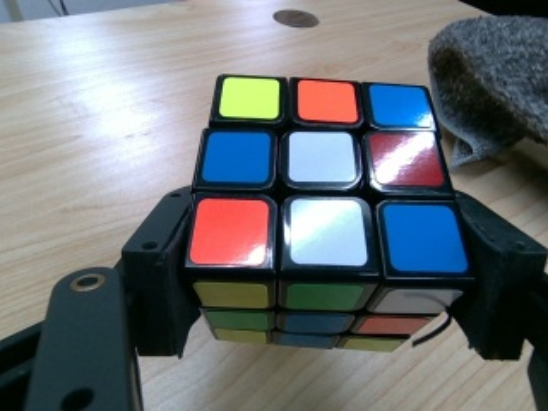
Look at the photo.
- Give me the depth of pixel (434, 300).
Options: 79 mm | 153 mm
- 79 mm
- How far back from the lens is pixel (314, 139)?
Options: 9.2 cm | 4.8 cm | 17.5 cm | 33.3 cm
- 9.2 cm
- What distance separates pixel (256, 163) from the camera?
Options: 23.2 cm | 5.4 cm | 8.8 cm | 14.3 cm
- 8.8 cm
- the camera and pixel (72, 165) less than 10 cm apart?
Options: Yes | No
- No
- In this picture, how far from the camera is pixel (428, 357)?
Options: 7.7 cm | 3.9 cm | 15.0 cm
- 15.0 cm
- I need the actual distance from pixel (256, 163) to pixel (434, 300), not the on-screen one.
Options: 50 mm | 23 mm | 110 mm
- 50 mm
